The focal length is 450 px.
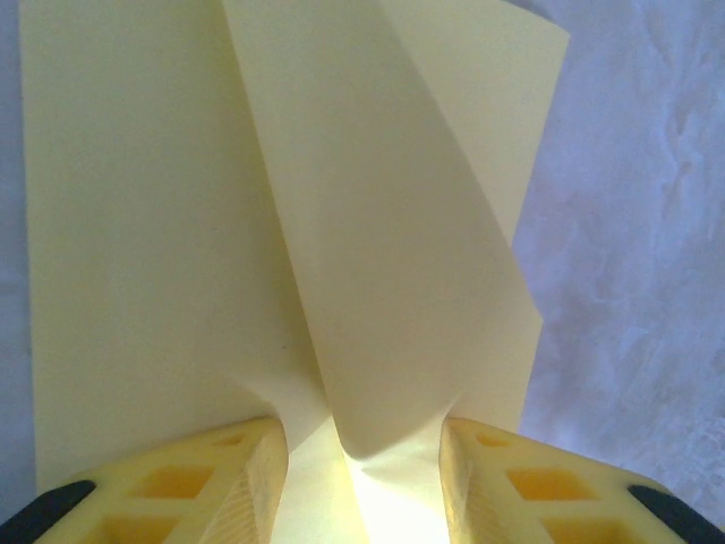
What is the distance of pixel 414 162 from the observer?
90mm

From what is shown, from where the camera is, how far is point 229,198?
7.2 cm

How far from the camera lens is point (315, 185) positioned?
0.261 ft

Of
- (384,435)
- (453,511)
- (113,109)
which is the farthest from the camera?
(384,435)

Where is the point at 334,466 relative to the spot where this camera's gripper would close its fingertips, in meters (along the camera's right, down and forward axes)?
(-0.006, 0.010, 0.009)

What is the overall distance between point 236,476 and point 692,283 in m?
0.213

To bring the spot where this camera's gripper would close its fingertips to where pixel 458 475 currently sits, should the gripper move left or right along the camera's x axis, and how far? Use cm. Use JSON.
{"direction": "right", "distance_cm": 1.8}

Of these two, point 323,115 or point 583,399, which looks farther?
point 583,399

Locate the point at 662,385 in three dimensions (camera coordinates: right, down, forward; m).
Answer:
(0.149, 0.053, 0.214)

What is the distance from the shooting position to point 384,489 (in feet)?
0.358

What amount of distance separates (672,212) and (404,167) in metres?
0.131

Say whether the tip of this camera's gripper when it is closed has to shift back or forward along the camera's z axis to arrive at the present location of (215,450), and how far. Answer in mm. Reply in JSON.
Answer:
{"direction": "back", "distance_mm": 20}

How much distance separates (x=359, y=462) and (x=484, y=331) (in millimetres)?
46

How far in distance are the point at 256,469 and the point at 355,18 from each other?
79 mm

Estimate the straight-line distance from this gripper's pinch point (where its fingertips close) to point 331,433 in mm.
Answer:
8

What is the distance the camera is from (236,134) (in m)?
0.070

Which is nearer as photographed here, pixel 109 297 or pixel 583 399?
pixel 109 297

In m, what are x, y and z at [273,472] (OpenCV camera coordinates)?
(-0.017, 0.040, 0.090)

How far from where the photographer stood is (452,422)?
86mm

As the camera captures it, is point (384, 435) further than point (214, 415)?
Yes

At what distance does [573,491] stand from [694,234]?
0.532 feet

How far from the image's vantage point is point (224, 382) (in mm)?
82

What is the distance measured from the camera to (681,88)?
140 millimetres

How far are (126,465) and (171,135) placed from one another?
0.167 feet

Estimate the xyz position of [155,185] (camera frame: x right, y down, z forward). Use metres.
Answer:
(-0.030, -0.013, 0.066)

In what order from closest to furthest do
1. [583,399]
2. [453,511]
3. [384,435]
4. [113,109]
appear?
[113,109], [453,511], [384,435], [583,399]

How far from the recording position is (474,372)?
119 millimetres
